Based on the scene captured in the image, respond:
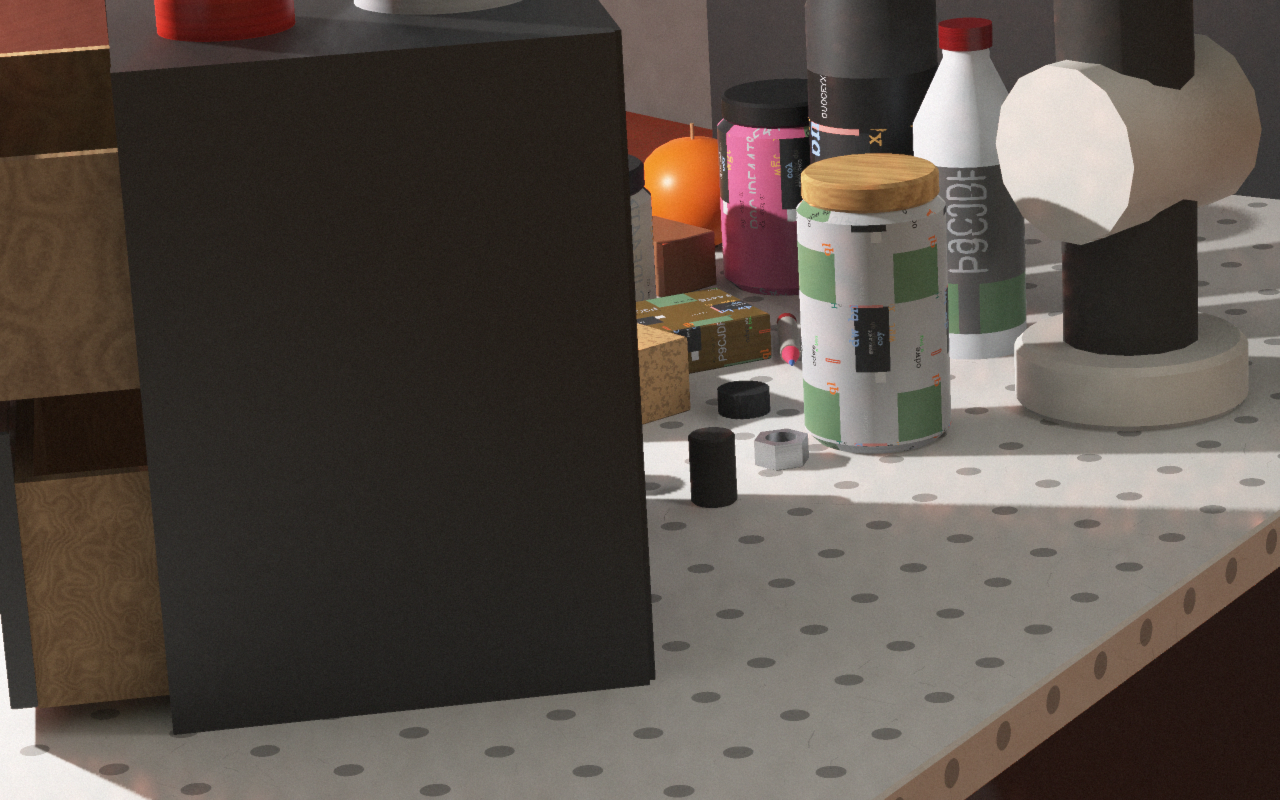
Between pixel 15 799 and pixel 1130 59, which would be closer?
pixel 15 799

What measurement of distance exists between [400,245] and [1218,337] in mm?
589

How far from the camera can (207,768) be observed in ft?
5.150

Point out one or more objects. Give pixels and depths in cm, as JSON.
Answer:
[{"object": "bottle", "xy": [974, 194], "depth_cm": 205.3}, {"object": "nut", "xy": [781, 449], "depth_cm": 190.9}]

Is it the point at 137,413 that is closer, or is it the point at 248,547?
the point at 248,547

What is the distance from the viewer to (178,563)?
1.585 metres

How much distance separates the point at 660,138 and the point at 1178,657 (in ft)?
11.842

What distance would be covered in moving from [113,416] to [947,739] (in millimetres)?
483

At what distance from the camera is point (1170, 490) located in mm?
1850

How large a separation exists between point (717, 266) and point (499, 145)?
2.475 ft

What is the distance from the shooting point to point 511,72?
1.545 meters

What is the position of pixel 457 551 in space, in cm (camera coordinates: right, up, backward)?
(-8.0, -6.6, -160.3)

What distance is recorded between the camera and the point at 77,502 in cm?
159.0

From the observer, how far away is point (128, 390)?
1.808 m

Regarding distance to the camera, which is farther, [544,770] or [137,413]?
[137,413]

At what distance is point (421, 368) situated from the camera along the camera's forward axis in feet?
5.172

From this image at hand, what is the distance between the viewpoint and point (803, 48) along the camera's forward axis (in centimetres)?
256.0

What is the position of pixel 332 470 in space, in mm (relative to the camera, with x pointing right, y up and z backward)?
(-132, -30, -1584)
